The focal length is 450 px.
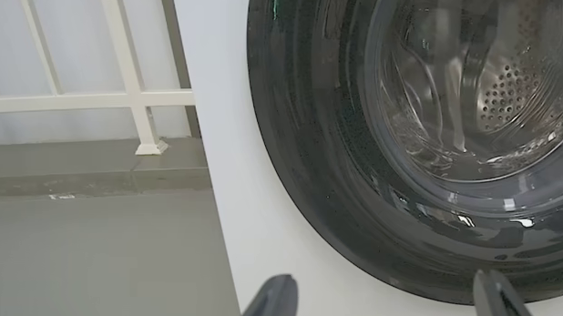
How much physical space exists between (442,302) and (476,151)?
0.183 meters

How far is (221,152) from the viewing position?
1.448 ft

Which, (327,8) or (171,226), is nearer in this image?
(327,8)

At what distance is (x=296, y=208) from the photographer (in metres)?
0.454

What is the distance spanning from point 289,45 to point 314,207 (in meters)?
0.144

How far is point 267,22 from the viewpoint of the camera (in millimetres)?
372

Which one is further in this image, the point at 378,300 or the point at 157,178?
the point at 157,178

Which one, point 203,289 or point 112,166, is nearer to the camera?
point 203,289

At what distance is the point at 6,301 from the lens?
92.2 centimetres

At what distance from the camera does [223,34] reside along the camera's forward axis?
0.399 meters

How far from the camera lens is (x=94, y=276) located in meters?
0.963

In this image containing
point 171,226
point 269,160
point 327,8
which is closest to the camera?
point 327,8

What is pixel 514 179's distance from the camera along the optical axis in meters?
0.463

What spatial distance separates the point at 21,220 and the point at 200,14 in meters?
1.027

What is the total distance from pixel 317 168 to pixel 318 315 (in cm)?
19.5

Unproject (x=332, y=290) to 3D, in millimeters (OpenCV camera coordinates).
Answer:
(54, 148, 493)

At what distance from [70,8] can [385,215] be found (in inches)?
40.54

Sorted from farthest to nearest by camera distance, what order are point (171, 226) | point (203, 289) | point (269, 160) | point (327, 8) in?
point (171, 226)
point (203, 289)
point (269, 160)
point (327, 8)

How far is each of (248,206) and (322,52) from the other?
0.544ft

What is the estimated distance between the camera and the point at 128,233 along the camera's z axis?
1.106 meters

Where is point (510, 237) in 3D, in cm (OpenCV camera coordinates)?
(23.7, 8.2, 43.0)

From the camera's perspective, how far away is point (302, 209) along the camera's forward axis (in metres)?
0.428

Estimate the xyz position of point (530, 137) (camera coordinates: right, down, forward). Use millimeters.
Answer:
(268, -25, 451)
